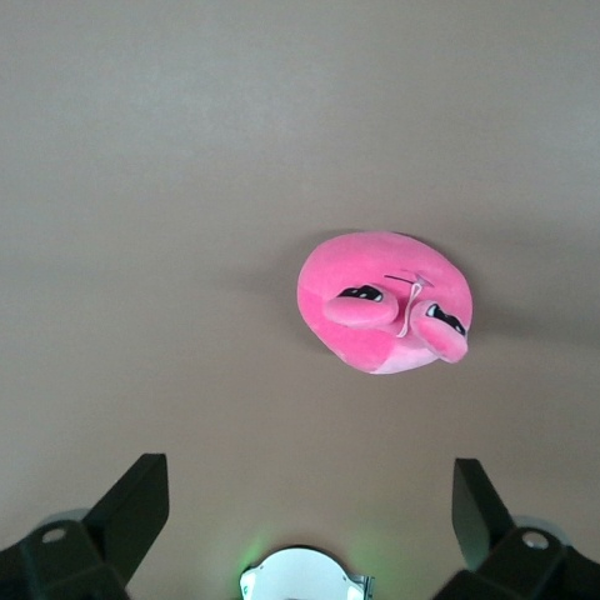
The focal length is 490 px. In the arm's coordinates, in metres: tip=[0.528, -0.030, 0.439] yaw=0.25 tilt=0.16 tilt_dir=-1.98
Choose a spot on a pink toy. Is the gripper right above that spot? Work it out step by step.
Pink toy: pixel (389, 305)
Spot straight below the gripper: (357, 319)
Gap right in the image ≈ 0.026 m
Gap up in the image ≈ 0.009 m
Image right, in the arm's axes = (cos(yaw), sin(yaw)) = (cos(0.25), sin(0.25)) = (0.969, 0.247)
Image up, in the arm's axes = (-sin(yaw), cos(yaw)) = (-0.247, 0.969)
Move = gap right * image right + gap up * image up = 0.026 * (0.969, 0.247) + 0.009 * (-0.247, 0.969) = (0.023, 0.015) m
New position = tip + move = (0.528, -0.030) + (0.023, 0.015) = (0.551, -0.015) m
Length of the move = sqrt(0.023^2 + 0.015^2) = 0.027 m
Lined up (within 0.02 m)? 0.027 >= 0.02, so no
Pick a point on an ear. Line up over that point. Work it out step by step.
Ear: pixel (430, 324)
Spot straight below the gripper: (357, 319)
Gap right in the image ≈ 0.060 m
Gap up in the image ≈ -0.008 m
Image right, in the arm's axes = (cos(yaw), sin(yaw)) = (cos(0.25), sin(0.25)) = (0.969, 0.247)
Image up, in the arm's axes = (-sin(yaw), cos(yaw)) = (-0.247, 0.969)
Move = gap right * image right + gap up * image up = 0.060 * (0.969, 0.247) + (-0.008) * (-0.247, 0.969) = (0.060, 0.007) m
New position = tip + move = (0.528, -0.030) + (0.060, 0.007) = (0.588, -0.023) m
Length of the move = sqrt(0.060^2 + 0.007^2) = 0.060 m
Lined up already (within 0.02 m)? 0.060 >= 0.02, so no
